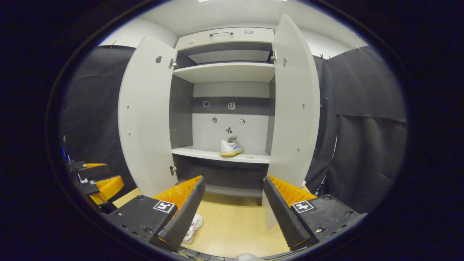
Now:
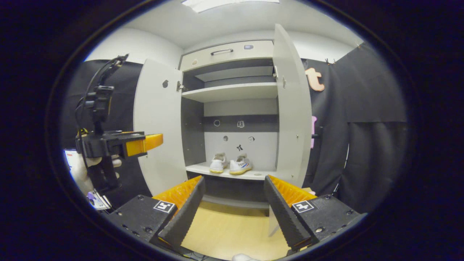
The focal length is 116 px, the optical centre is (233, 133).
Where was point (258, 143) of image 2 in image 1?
[249, 126]
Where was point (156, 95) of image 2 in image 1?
[147, 71]
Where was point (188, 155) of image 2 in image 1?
[175, 137]
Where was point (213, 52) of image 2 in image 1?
[212, 34]
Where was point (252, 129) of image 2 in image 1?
[243, 111]
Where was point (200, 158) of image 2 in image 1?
[187, 141]
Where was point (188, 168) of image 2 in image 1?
[174, 151]
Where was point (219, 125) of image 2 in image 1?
[209, 107]
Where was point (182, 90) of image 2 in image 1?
[174, 67]
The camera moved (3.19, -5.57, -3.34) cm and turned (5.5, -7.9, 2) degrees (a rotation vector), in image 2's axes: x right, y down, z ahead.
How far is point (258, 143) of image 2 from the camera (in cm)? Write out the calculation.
Match in image 1: (249, 126)
Lens distortion: small
With the camera's turn undone = (249, 126) rotated by (-5.5, 7.9, -2) degrees = (266, 136)
Shift in x = 266 − 258 = 8 px, too small to triangulate
Depth by eye ≈ 72.2 cm
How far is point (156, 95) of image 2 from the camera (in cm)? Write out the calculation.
Match in image 1: (147, 71)
Lens distortion: too large to triangulate
Depth by eye ≈ 38.1 cm
